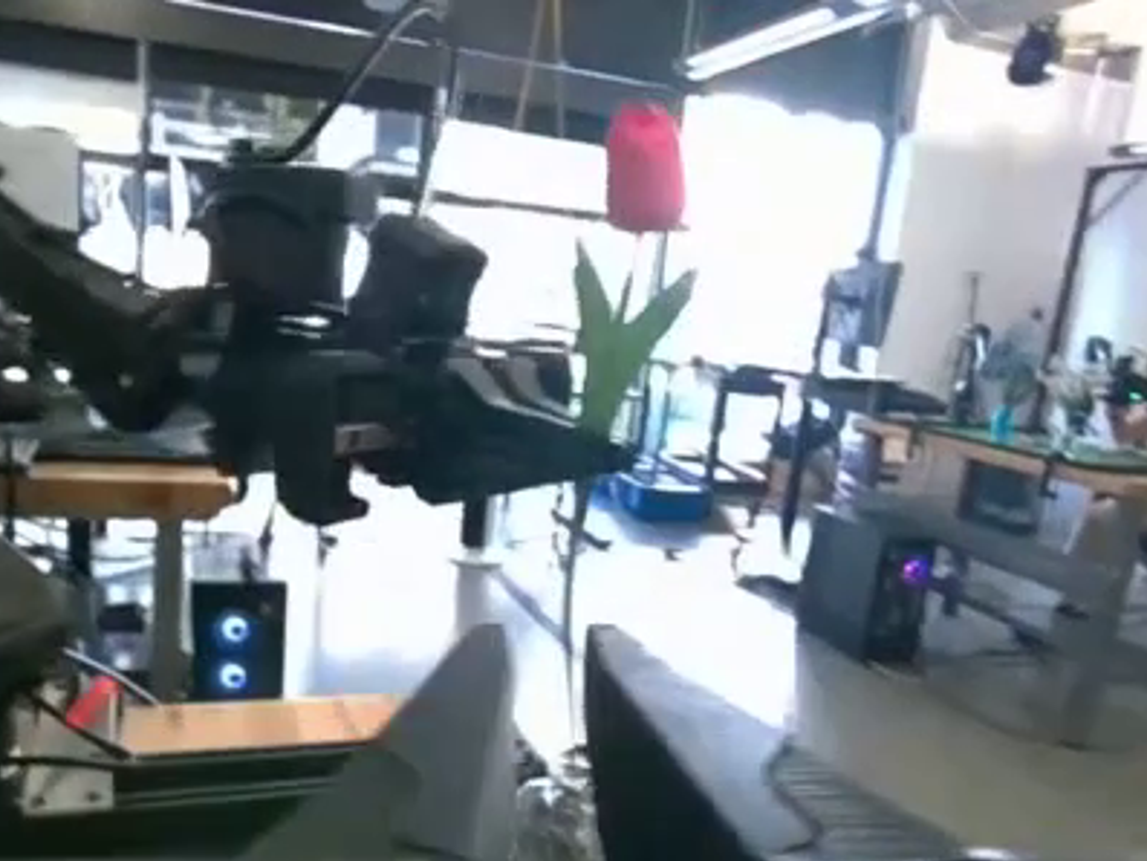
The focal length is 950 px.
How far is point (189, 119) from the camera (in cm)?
444.3
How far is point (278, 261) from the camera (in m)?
0.422
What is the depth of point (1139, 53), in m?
4.530
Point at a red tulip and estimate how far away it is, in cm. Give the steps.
Pixel: (645, 192)
Opposite edges: (645, 105), (645, 229)
Size in pixels = 229 - 105 = 124 px
Real size ≈ 4.6 cm
Depth = focal length × real size / size in pixels = 950 × 4.6 / 124 = 35.2 cm
